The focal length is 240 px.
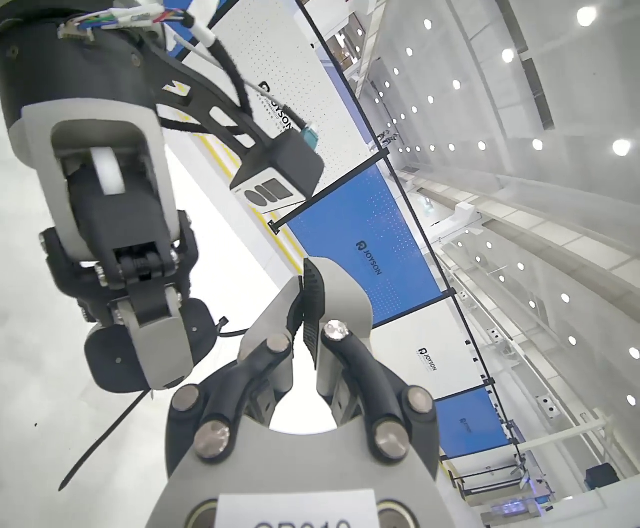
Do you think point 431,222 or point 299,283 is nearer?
point 299,283

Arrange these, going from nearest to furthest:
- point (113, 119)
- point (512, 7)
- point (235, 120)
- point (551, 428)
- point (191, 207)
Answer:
point (113, 119) → point (235, 120) → point (191, 207) → point (512, 7) → point (551, 428)

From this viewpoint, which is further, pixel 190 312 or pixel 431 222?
pixel 431 222

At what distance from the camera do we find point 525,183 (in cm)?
368.1

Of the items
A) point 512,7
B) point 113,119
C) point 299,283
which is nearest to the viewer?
point 113,119

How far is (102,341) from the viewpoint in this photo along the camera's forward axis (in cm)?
11.1

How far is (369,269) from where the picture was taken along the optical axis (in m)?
1.720

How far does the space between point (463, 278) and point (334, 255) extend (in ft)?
14.584

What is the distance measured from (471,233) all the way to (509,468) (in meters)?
3.856

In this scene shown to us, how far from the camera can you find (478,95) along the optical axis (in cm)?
354.1

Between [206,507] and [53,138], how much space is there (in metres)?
0.108

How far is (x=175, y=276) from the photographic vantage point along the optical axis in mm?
102

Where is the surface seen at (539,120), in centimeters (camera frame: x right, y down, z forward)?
(294.5, -178.6, 297.1)

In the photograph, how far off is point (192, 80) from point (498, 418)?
4.410m

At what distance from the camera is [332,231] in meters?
1.590

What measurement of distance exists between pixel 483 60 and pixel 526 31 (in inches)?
27.26

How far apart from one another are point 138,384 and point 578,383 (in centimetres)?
606.7

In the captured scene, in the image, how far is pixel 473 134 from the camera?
13.359 ft

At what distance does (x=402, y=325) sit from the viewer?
7.013 feet

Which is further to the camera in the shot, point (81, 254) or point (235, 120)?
point (235, 120)

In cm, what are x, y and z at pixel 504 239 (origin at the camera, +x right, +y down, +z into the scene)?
(327.1, -30.8, 409.4)

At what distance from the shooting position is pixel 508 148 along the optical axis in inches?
143.90

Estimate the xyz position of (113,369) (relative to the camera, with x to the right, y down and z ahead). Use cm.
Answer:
(-9.4, 5.3, 11.2)
